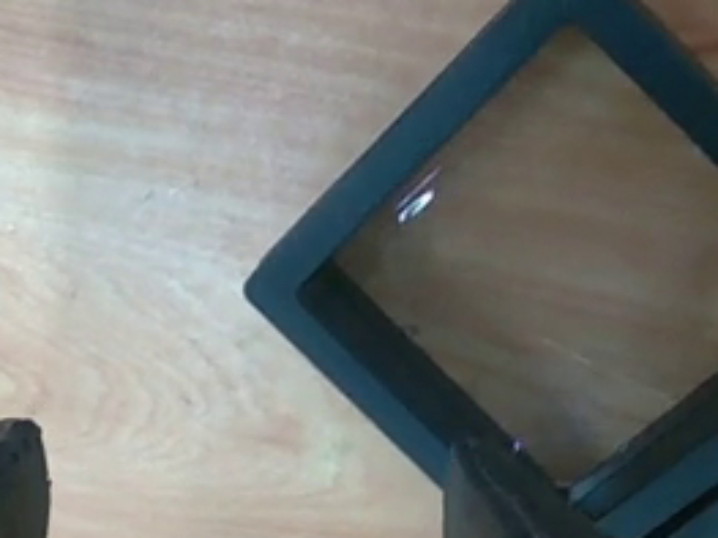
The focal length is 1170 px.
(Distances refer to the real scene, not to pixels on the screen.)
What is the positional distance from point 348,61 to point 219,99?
22 millimetres

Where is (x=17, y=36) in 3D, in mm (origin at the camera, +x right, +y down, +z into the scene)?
(-58, -39, 197)

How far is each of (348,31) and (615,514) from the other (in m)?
0.084

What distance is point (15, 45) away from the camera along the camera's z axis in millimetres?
197

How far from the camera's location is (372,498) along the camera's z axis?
0.674 ft

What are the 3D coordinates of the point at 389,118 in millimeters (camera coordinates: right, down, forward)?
(4, -23, 186)

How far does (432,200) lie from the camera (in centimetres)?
18.8

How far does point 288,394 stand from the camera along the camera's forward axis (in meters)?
0.204

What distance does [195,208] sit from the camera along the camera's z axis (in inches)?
7.80

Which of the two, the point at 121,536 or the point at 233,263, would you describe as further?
the point at 121,536

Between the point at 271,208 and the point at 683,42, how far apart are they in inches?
2.71

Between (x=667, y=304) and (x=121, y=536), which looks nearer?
(x=667, y=304)

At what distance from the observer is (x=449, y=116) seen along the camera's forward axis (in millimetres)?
162

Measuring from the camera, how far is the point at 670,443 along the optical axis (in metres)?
0.178

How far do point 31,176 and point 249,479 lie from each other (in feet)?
0.218

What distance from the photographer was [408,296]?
19.3 centimetres

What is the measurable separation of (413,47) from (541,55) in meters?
0.019

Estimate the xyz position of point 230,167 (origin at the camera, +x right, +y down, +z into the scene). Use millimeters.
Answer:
(-22, -17, 194)

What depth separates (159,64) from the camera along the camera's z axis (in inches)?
7.56

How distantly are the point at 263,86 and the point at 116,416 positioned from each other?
0.068 m

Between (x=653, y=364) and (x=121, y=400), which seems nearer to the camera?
(x=653, y=364)
